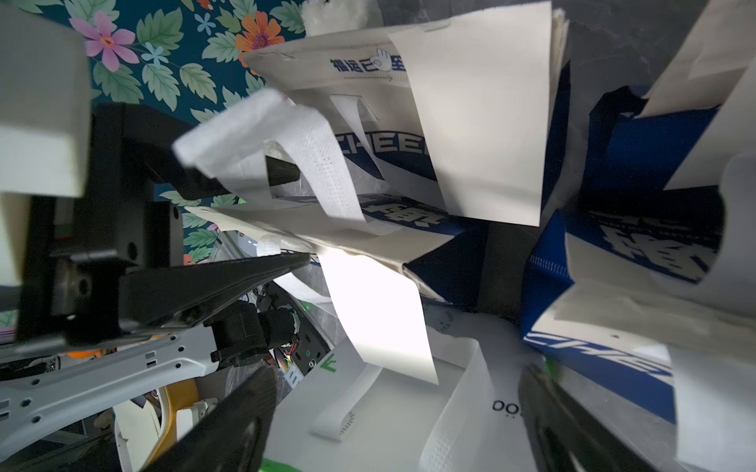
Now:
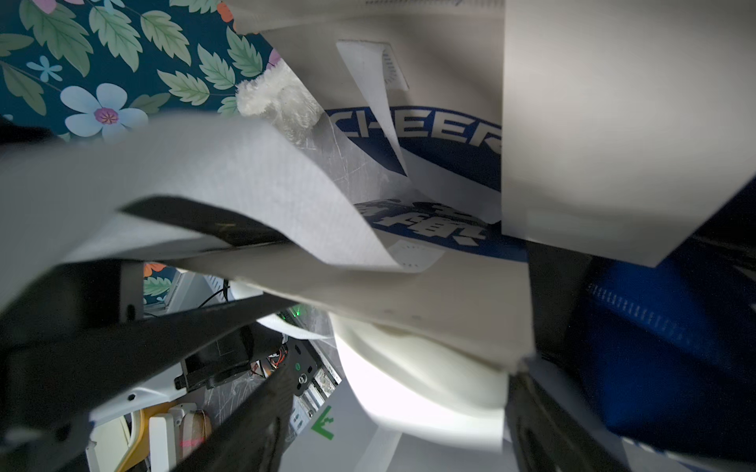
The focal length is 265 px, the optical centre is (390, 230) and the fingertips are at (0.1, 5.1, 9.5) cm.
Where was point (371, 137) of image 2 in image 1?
[359, 153]
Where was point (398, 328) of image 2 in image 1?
[356, 252]
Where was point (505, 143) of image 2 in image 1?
[429, 147]
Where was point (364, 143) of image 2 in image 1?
[355, 157]
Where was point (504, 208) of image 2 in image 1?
[443, 193]
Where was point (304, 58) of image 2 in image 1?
[313, 103]
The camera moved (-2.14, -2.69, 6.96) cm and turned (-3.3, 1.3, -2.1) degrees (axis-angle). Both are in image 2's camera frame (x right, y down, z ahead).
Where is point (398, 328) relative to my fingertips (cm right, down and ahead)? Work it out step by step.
In image 1: (356, 252)
Lens distortion: small
With the camera's turn undone = (356, 252) rotated by (3.3, -1.3, 2.1) degrees = (349, 235)
Parallax in y = 235 − 328 = -93 px
Pixels from centre = 235 − 230 = 5 px
Depth = (focal length × move down − pixels from centre × move ahead) / parallax = (265 × (-2.69) − 5 × 6.96) / (-93) = (-712.85 − 34.8) / (-93) = -747.65 / (-93) = 8.0 cm
Right of the camera ≈ 0.3 cm
Down from the camera ≈ 2.8 cm
Offset = (right, down, depth) − fingertips = (0.3, 2.8, 8.0) − (0.1, 5.1, 9.5) = (0.2, -2.3, -1.5) cm
Between the fingers? no
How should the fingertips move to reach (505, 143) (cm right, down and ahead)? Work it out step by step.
In image 1: (429, 147)
Lens distortion: small
With the camera's turn undone = (429, 147) rotated by (3.3, -1.3, 2.1) degrees = (427, 132)
Parallax in x = 427 − 505 = -78 px
Pixels from centre = 427 − 390 = 37 px
Depth = (focal length × move right − pixels from centre × move ahead) / parallax = (265 × (-2.14) − 37 × 6.96) / (-78) = (-567.1 − 257.52) / (-78) = -824.62 / (-78) = 10.6 cm
Right of the camera ≈ 4.6 cm
Down from the camera ≈ -3.2 cm
Offset = (right, down, depth) − fingertips = (4.6, -3.2, 10.6) − (0.1, 5.1, 9.5) = (4.5, -8.3, 1.1) cm
Between the fingers? no
